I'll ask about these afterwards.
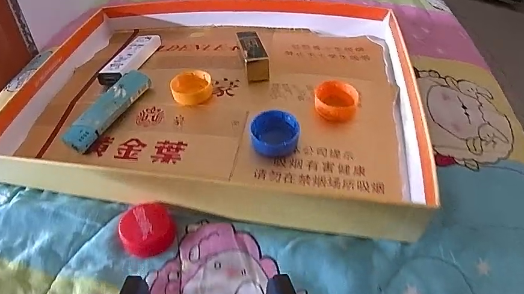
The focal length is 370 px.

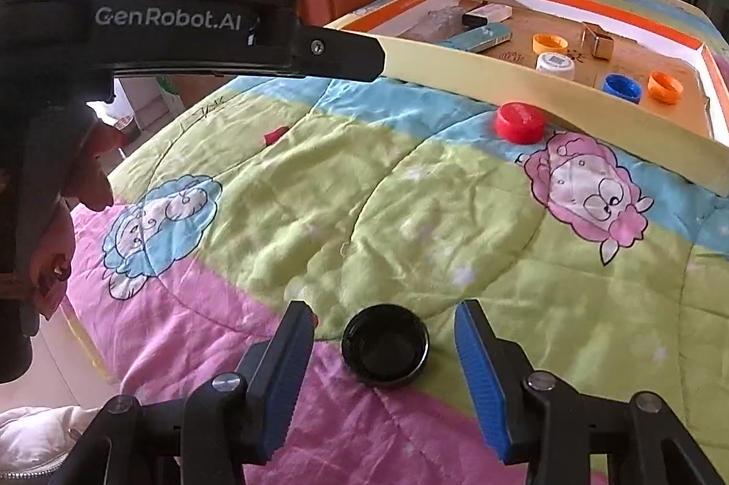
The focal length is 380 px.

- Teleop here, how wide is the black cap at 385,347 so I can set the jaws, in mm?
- 31 mm
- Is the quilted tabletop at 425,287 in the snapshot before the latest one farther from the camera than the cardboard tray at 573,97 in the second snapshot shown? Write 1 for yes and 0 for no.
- 0
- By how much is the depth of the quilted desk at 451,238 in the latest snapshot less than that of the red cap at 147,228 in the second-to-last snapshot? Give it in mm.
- 28 mm
